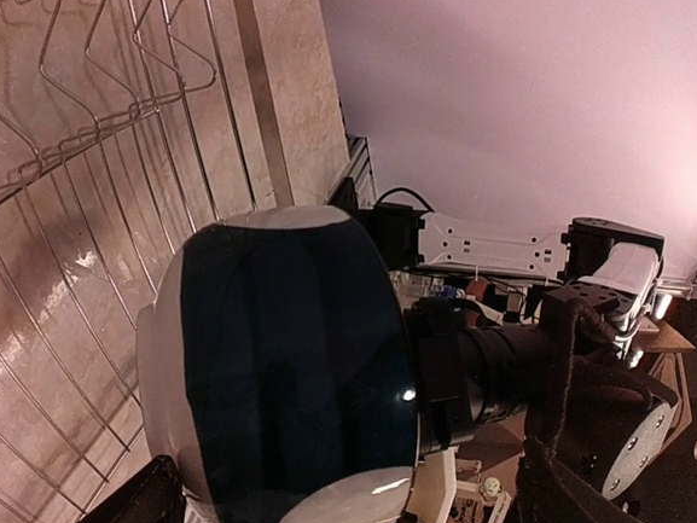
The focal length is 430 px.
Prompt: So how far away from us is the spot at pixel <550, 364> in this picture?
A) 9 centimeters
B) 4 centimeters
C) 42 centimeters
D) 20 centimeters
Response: D

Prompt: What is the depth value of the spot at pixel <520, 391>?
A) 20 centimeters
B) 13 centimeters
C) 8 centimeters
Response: A

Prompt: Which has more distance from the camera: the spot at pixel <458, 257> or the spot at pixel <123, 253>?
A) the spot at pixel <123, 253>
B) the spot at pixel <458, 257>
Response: B

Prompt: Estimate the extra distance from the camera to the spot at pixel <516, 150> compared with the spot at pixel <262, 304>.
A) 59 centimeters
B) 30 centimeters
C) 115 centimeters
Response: A

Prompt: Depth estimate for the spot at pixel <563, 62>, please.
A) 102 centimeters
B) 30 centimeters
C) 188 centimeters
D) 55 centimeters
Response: D

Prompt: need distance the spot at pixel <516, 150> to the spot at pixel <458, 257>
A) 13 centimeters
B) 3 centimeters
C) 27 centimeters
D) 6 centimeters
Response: C

